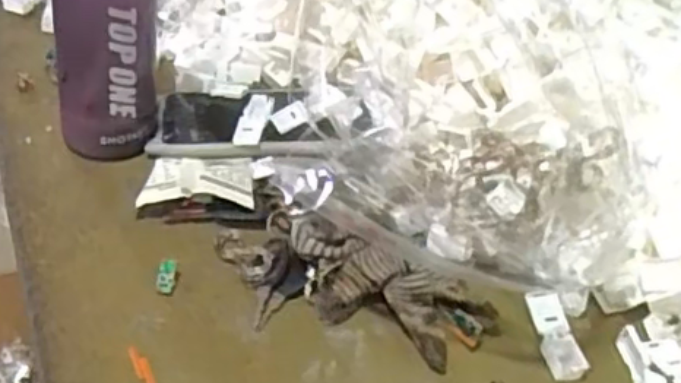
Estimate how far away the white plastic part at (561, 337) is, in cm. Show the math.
Opposite edges: (535, 293), (575, 381)
Actual span: about 5.9 cm
Span in the image = sqrt((575 - 535)^2 + (381 - 293)^2) = 97 px
Focal length: about 810 px
Depth = focal length * actual span / span in the image = 810 * 5.9 / 97 = 49.3 cm
